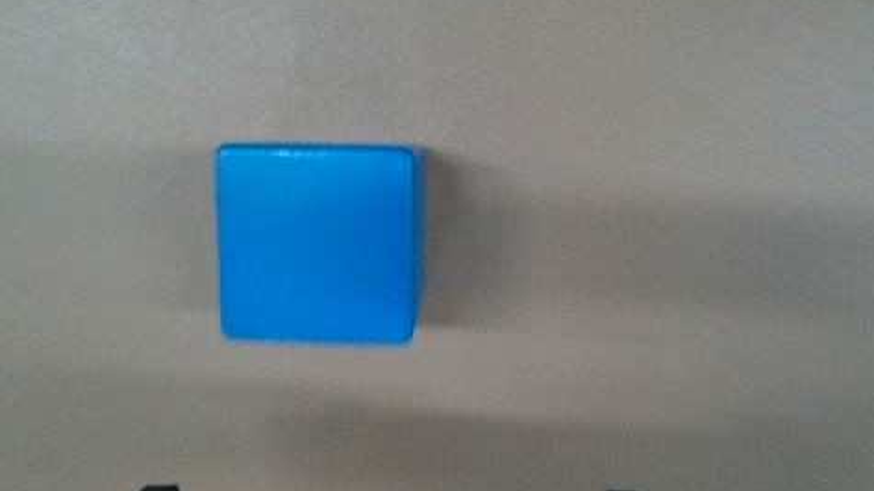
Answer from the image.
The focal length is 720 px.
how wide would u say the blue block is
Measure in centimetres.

4.9 cm

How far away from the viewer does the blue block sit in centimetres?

17.2 cm

